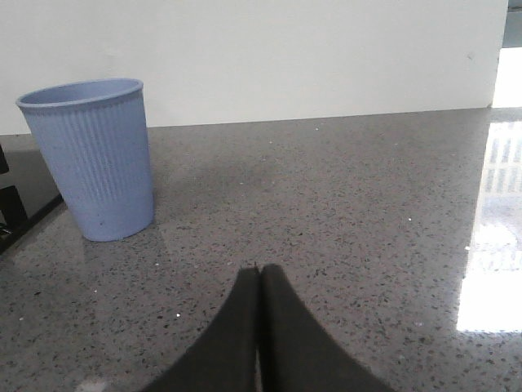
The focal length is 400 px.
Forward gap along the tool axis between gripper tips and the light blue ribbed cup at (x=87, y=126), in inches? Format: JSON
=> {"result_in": 6.1}
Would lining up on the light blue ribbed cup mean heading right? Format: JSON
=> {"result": false}
